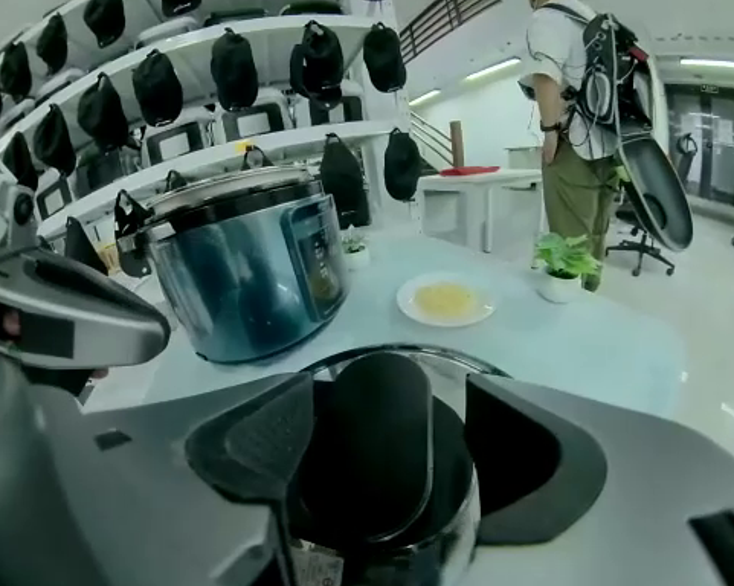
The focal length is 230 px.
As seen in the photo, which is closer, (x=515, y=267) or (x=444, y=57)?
(x=515, y=267)

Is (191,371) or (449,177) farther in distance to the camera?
(449,177)

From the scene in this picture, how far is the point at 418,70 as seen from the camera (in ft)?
10.921

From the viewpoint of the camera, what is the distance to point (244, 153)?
0.599 metres

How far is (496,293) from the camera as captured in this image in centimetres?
31.9

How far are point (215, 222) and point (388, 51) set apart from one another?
0.829 metres

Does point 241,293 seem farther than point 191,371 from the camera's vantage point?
No

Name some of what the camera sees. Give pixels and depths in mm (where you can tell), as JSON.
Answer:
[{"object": "handle", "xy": [370, 447]}, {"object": "blue-grey pot", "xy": [255, 278], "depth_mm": 215}, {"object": "person", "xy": [574, 86]}]

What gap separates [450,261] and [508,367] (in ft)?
0.914

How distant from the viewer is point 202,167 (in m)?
0.587

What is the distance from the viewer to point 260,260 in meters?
0.212

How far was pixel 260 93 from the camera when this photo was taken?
659 millimetres

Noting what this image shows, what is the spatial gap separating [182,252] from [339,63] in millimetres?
763

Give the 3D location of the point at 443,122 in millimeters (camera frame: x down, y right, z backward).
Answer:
(-3593, 1610, -3941)

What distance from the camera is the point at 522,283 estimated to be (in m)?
0.328

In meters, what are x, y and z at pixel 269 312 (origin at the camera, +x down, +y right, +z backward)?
(0.021, -0.102, -0.234)

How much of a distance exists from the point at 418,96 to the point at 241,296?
6.005 metres

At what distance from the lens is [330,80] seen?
55.6cm
